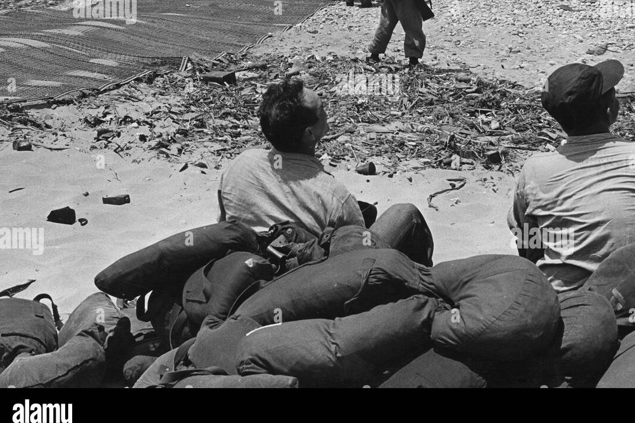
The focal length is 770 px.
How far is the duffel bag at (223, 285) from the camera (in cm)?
277.0
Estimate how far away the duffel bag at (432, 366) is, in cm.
231.2
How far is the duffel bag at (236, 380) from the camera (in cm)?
221.5
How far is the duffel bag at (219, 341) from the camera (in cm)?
245.1
